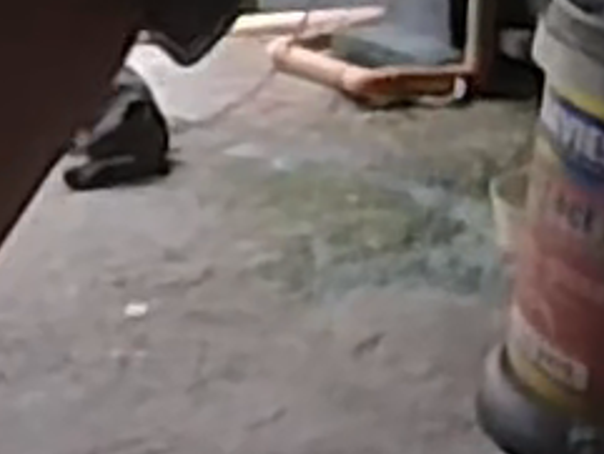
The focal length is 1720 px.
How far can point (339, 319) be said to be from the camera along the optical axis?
2825 mm

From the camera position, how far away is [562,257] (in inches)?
54.53

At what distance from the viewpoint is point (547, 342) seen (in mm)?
1413

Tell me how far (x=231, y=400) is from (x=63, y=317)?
16.06 inches

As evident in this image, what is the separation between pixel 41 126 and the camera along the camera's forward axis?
0.27m

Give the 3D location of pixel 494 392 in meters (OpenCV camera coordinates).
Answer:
(0.164, 0.141, 1.471)

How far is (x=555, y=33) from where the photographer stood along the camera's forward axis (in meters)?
1.34

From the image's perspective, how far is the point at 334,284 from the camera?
2968 millimetres

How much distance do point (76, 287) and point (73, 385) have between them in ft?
1.17

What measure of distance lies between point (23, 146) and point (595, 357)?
3.759 ft

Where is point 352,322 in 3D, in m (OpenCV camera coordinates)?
(0.082, 0.156, 2.822)

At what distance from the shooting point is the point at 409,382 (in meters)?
2.64

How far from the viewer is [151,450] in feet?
7.66

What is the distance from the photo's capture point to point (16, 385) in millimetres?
2585

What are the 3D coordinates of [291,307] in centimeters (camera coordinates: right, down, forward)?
(-1.7, 13.3, 285.4)
